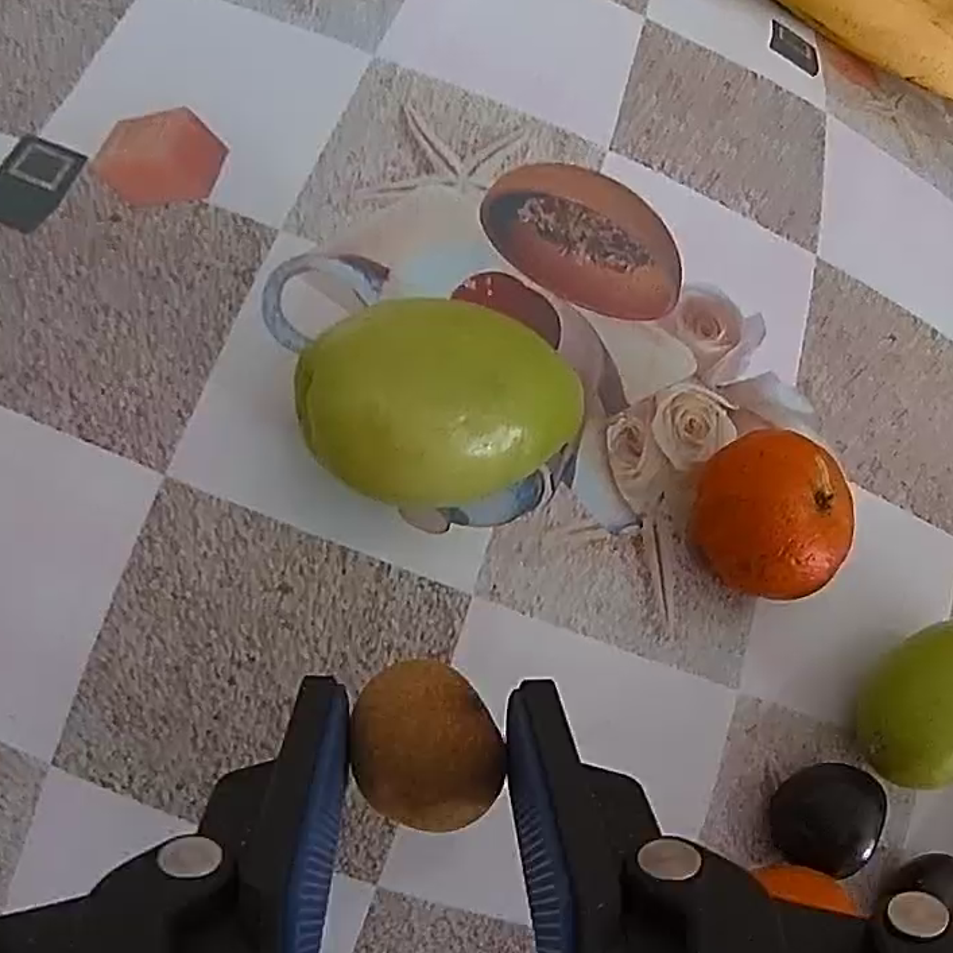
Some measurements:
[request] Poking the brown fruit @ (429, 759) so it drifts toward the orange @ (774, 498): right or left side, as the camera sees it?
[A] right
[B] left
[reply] B
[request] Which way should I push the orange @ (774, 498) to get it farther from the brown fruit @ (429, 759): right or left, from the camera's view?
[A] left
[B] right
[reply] B
